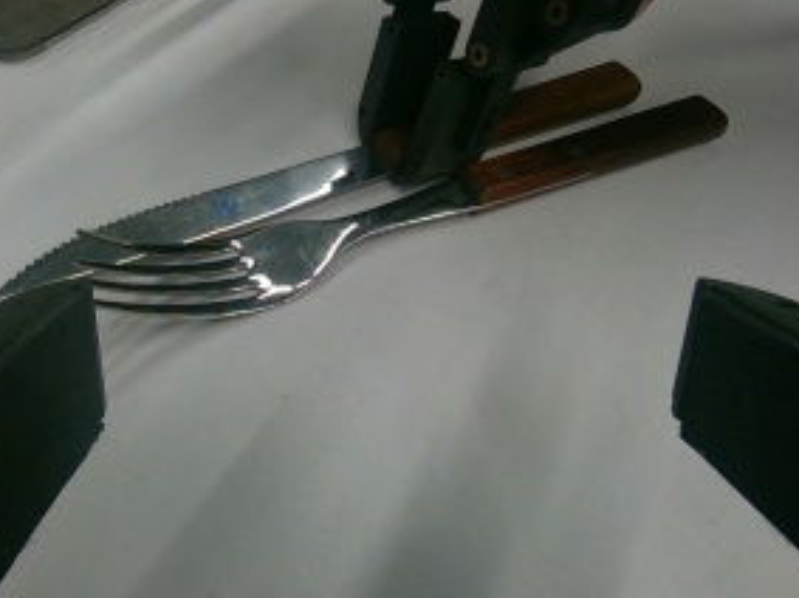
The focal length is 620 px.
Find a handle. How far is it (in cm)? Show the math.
Location: (681, 125)
Edges: (590, 131), (603, 174)
Size in the image = sqrt((603 - 590)^2 + (174 - 131)^2) = 45 px
Actual size: about 1.4 cm
Depth = focal length * actual size / size in the image = 620 * 1.4 / 45 = 19.3 cm
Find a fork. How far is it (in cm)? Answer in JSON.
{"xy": [232, 277], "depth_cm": 15.6}
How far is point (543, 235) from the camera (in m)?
0.17
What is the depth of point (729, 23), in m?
0.25
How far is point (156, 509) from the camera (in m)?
0.12
